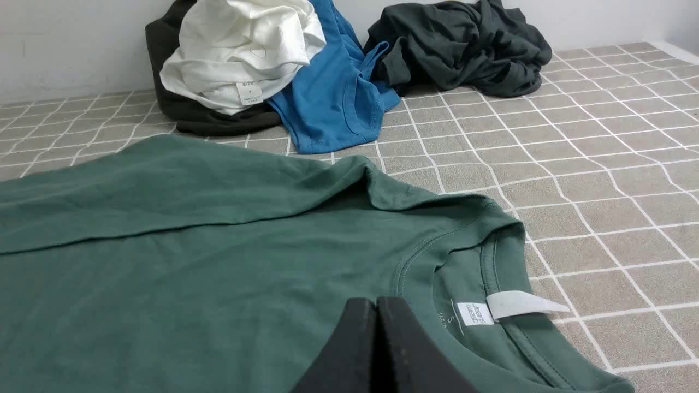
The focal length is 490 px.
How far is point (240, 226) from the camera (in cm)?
42.1
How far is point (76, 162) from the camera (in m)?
0.552
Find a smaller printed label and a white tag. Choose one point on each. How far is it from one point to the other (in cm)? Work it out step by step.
Smaller printed label: pixel (475, 314), depth ≈ 31.4 cm
White tag: pixel (525, 304), depth ≈ 31.0 cm
Difference across the image ≈ 3.1 cm
Depth difference = 31.4 - 31.0 = 0.4 cm
Total distance = sqrt(difference across the image^2 + depth difference^2) = sqrt(3.1^2 + 0.4^2) = 3.1 cm
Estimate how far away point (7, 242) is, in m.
0.408
